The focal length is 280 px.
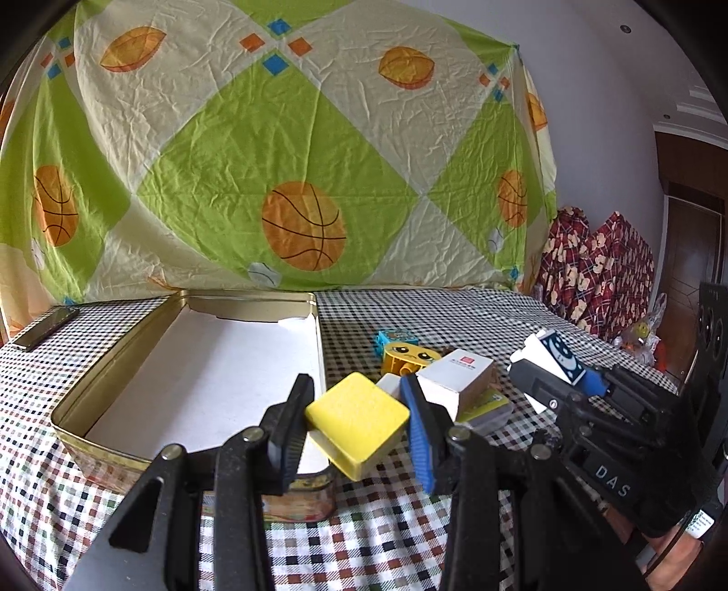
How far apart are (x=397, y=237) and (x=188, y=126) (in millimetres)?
445

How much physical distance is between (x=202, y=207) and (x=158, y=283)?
0.166m

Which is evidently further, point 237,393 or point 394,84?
point 394,84

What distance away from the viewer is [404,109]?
0.442m

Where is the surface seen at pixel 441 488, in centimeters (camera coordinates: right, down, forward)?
(2.4, 5.0, 6.4)

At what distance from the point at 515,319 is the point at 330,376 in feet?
1.332

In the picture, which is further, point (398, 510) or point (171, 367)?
point (171, 367)

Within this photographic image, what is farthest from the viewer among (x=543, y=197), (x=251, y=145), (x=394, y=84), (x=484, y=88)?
(x=543, y=197)

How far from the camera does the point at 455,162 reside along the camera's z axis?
0.522 meters

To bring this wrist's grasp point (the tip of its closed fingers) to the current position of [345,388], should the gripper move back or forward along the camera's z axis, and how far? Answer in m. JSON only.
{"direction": "back", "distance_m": 0.029}

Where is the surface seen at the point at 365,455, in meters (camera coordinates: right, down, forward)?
(0.003, 0.047, 0.081)

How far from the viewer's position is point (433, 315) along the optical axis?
479mm

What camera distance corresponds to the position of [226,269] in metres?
0.456

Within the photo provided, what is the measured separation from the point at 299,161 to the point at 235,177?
0.110 meters

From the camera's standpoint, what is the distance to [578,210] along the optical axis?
729mm

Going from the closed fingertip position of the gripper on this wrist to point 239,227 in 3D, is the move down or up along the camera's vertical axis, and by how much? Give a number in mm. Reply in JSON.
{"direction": "up", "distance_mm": 172}

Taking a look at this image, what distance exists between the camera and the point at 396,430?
8.8 centimetres

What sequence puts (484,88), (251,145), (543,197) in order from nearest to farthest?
(251,145)
(484,88)
(543,197)

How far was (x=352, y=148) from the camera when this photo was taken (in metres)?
0.438

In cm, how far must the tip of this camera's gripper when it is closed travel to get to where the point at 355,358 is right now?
19.1

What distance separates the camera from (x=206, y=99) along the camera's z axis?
30.8 cm

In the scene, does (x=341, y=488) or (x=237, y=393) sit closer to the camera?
(x=341, y=488)

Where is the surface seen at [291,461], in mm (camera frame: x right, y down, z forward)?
(-20, 46, 75)

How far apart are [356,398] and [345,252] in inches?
16.96

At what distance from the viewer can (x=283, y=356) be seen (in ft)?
0.972

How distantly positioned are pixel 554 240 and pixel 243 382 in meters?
0.947

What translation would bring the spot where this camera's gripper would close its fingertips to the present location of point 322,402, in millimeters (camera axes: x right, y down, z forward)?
(-12, -1, -33)
